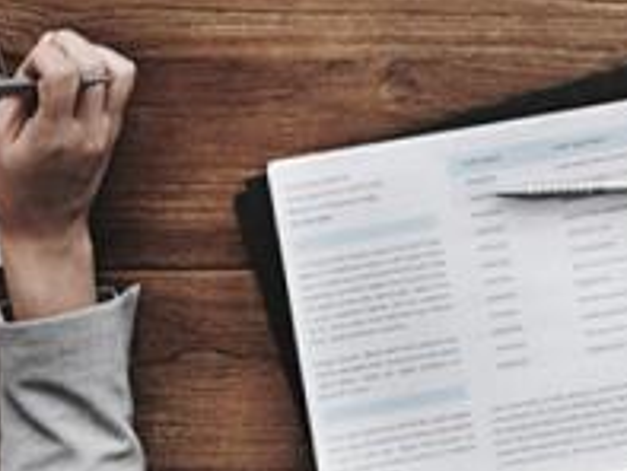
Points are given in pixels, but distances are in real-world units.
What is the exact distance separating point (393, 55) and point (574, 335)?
0.82 ft

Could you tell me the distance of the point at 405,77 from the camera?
1.74 meters

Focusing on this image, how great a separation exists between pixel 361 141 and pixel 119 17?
202mm

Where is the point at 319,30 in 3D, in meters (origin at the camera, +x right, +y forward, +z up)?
(0.01, 1.75, 0.15)

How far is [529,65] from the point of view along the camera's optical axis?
5.63 ft

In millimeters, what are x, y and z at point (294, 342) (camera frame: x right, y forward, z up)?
(-11, 1763, -80)

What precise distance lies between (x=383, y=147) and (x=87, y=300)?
9.6 inches

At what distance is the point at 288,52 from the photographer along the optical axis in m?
1.75

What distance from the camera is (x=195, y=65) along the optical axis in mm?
1771

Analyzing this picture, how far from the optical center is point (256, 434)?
179 centimetres

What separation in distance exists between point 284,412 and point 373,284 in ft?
0.41

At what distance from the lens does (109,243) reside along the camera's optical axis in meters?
1.80

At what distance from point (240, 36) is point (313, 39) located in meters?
0.05

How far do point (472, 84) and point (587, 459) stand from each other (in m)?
0.29

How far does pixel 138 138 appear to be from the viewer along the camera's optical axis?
5.86 feet

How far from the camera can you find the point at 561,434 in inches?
67.8

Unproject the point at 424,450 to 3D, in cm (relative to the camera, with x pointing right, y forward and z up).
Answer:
(8, 174, -16)

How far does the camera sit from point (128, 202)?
70.5 inches
